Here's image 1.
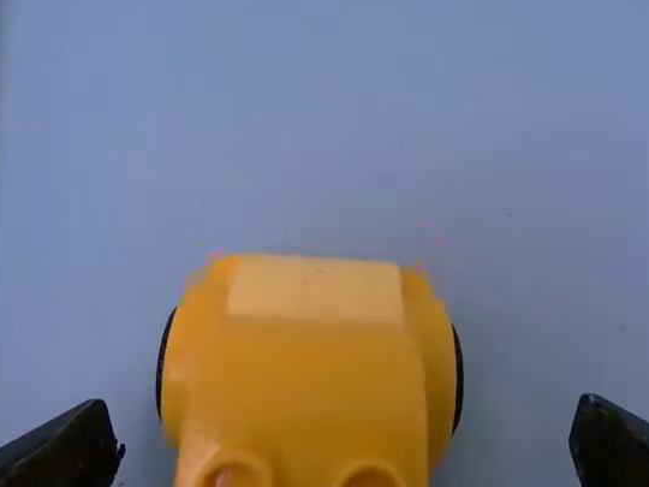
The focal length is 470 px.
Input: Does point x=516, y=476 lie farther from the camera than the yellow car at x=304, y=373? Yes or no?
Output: Yes
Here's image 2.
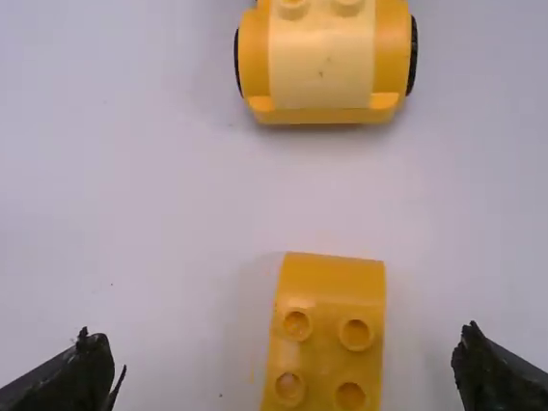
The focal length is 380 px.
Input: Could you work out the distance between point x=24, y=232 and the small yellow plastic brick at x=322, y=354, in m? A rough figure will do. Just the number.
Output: 0.13
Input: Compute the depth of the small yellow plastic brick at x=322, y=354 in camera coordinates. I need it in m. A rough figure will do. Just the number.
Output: 0.10
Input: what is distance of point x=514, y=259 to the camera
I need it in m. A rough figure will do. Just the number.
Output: 0.12
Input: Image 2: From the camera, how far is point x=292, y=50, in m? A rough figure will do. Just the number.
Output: 0.12
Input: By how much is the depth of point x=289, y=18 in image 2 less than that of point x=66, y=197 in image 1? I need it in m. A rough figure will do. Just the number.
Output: 0.02
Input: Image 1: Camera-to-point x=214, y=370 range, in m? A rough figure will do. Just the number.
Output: 0.07
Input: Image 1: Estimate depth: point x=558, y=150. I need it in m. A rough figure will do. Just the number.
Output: 0.15
